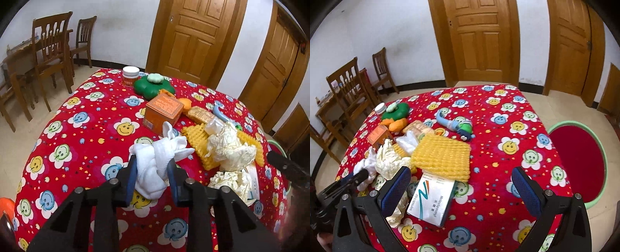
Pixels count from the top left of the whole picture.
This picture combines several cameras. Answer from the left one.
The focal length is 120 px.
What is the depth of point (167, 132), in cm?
13.9
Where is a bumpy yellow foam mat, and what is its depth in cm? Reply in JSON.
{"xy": [195, 140], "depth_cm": 17.5}
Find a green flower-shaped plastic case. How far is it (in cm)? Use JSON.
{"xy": [153, 87], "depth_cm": 24.5}
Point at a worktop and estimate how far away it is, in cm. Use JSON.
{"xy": [81, 124], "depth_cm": 17.0}
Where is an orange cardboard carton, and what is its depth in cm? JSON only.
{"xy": [164, 114], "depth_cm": 15.8}
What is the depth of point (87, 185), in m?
0.113
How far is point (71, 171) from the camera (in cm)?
11.8
